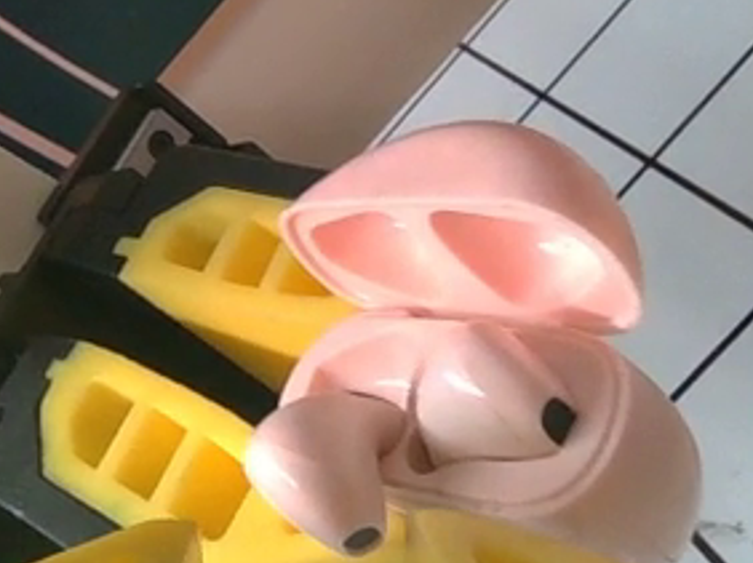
The 3D distance between the protruding earbud @ [316, 449] and the lid @ [457, 220] comes to 0.03 m.
